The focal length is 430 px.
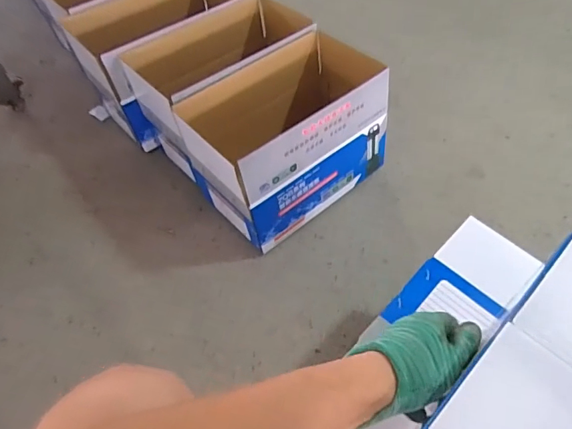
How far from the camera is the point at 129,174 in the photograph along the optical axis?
1.133 meters

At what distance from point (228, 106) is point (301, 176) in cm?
22.4

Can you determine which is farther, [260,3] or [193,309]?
[260,3]

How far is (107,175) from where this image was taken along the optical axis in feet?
3.750

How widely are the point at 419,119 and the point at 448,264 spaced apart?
0.630m

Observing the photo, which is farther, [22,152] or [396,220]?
[22,152]

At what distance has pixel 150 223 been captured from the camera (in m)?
1.032

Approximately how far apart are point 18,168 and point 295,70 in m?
0.745

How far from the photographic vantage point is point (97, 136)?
4.031 feet

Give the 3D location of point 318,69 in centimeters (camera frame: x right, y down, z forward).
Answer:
(7.9, -34.9, 104.6)

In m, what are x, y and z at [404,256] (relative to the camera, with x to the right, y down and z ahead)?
(0.260, 0.093, 0.933)

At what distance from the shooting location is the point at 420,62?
4.133ft

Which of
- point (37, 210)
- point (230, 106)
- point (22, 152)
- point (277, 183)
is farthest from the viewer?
point (22, 152)

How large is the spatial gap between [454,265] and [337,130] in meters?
0.368

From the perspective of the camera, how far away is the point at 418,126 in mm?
1161

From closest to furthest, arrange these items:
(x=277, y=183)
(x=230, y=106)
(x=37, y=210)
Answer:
1. (x=277, y=183)
2. (x=230, y=106)
3. (x=37, y=210)

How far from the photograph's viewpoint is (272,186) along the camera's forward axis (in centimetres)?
84.8

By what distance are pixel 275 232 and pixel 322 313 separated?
0.197 m

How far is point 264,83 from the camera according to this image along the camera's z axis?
98.2 centimetres

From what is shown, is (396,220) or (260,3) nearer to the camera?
(396,220)

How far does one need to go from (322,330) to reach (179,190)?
0.473m

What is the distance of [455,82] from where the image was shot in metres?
1.210

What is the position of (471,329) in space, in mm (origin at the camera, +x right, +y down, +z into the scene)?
(168, 104, 382)
